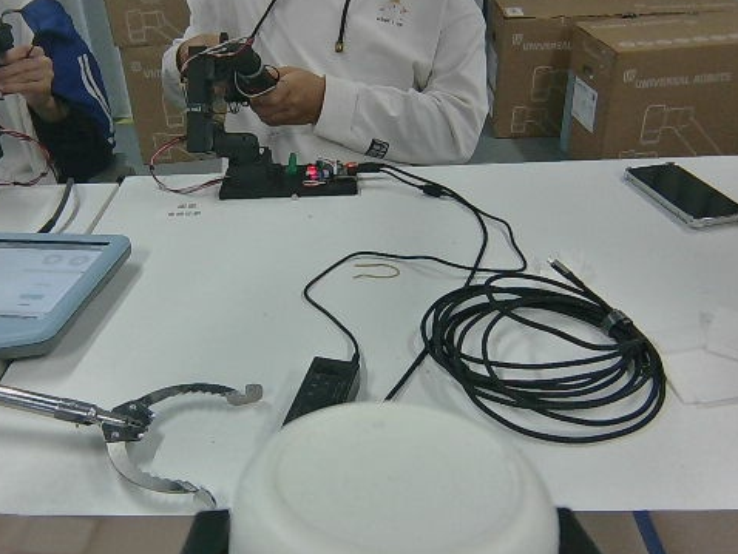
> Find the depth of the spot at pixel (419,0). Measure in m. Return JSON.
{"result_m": 1.26}
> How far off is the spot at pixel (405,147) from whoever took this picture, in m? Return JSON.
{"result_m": 1.25}
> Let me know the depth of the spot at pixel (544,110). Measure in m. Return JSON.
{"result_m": 2.85}
